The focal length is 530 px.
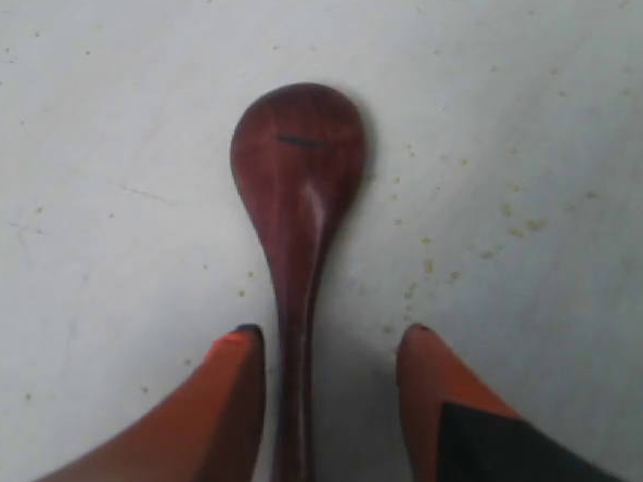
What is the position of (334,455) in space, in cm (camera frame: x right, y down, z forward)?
(0.3, 5.0, 12.7)

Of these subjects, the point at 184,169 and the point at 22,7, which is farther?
the point at 22,7

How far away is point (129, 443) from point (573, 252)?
12.1cm

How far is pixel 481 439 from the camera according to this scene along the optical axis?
0.07 m

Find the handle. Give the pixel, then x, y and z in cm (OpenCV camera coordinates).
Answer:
(296, 342), at (-0.6, 2.4, 12.9)

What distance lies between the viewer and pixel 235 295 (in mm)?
142

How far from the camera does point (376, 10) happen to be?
0.593 ft

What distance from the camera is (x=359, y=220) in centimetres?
15.0

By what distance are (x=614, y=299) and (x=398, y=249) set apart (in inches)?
2.25

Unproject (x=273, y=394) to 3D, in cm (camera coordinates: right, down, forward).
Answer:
(-1.2, 3.7, 13.2)

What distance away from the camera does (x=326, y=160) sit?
0.464 feet

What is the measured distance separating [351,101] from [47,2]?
0.363 ft

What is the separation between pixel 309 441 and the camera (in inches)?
4.88

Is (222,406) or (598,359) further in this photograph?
(598,359)

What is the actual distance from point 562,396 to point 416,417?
49 mm

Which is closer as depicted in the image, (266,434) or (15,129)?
(266,434)

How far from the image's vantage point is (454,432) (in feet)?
0.26

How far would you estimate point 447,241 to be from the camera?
0.15m
